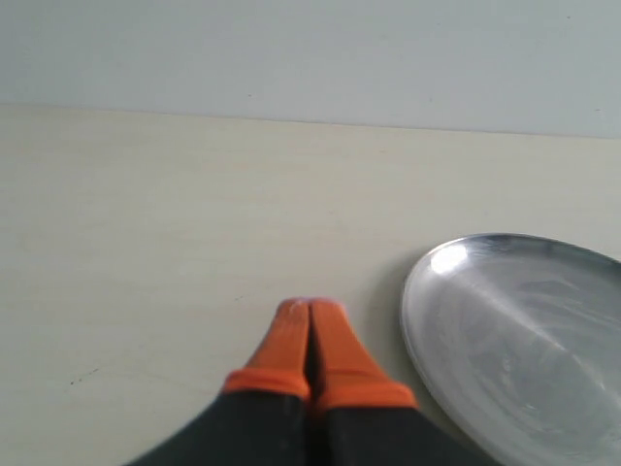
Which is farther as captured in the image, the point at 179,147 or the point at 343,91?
the point at 343,91

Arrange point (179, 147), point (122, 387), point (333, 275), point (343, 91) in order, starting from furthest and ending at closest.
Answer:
point (343, 91) → point (179, 147) → point (333, 275) → point (122, 387)

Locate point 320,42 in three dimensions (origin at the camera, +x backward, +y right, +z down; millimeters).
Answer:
(-602, 15, -212)

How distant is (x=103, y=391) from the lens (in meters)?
0.29

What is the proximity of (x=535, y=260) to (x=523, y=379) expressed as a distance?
13.8cm

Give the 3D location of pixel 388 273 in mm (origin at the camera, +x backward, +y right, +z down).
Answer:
(-409, 69, 53)

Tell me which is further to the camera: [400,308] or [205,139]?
[205,139]

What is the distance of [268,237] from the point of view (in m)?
0.44

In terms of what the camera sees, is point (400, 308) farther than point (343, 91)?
No

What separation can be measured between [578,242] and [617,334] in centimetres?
12.5

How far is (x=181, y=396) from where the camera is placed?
0.29m

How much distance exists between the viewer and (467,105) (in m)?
0.66

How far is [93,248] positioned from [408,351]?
26.9 centimetres

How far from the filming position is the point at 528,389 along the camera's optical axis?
321 millimetres

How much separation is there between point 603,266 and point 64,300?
0.44 m

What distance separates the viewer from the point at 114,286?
1.209 feet

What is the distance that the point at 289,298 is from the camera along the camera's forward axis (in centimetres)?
37.0

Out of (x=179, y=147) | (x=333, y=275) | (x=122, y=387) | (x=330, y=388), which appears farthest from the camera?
(x=179, y=147)

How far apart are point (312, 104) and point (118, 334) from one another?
415 mm

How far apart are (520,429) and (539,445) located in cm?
1.2

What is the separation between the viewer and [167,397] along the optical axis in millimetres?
294

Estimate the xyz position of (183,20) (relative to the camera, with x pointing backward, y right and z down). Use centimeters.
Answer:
(-57.9, -15.0, -22.9)

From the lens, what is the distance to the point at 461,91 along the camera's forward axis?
2.134 ft
